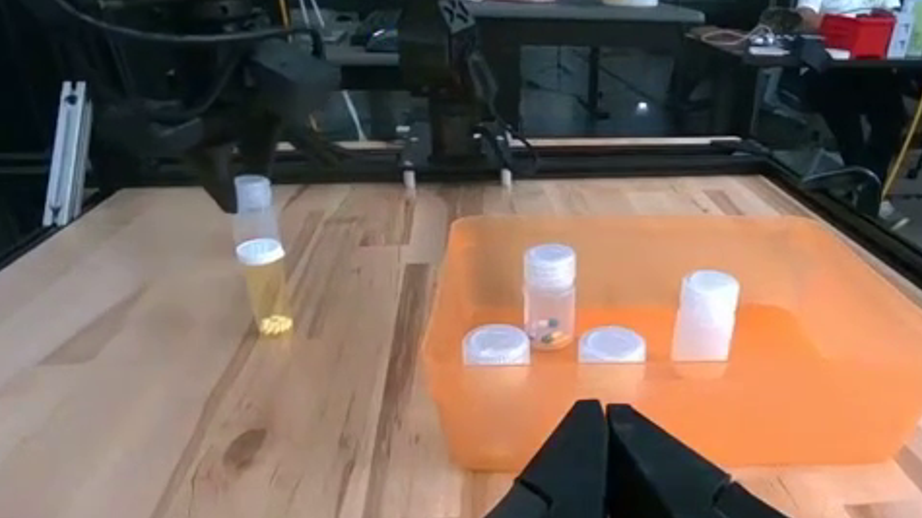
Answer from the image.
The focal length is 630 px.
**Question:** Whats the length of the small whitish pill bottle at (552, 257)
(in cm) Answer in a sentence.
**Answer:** Measured along its longest side, the small whitish pill bottle at (552, 257) is about 6.7 cm.

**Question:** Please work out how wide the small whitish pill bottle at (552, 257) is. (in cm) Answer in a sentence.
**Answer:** Measured across, the small whitish pill bottle at (552, 257) comes to 3.1 cm.

